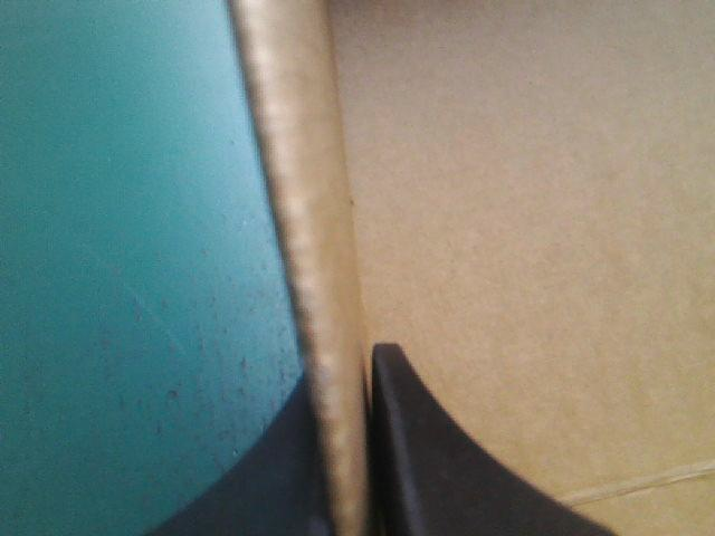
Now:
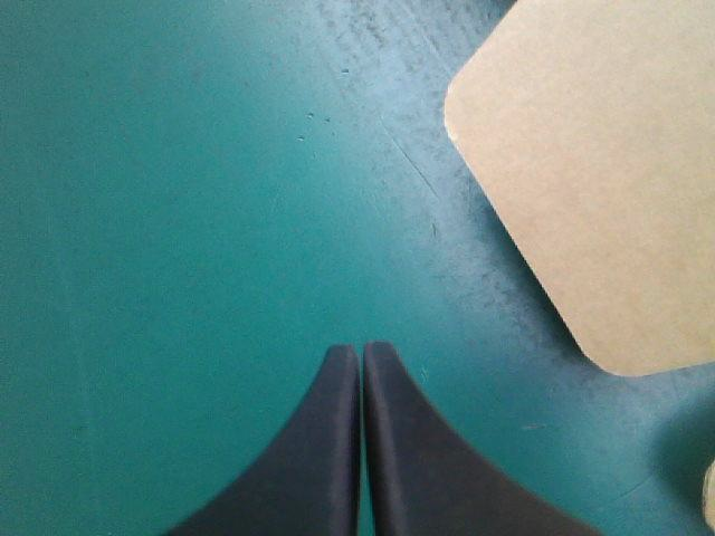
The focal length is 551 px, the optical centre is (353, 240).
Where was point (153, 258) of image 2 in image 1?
out of view
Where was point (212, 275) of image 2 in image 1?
out of view
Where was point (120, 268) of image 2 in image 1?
out of view
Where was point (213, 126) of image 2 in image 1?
out of view
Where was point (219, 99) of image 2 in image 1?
out of view
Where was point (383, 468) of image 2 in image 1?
on the gripper
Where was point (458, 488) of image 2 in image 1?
on the gripper
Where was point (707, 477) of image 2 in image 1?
out of view
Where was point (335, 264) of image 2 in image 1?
out of view
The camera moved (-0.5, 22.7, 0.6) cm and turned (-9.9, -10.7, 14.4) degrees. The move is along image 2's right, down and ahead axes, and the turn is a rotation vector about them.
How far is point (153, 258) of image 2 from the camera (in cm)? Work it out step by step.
In image 1: out of view, so can't triangulate
Depth ≈ 31.4 cm
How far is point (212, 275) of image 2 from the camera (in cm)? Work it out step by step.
In image 1: out of view, so can't triangulate
Depth ≈ 30.2 cm
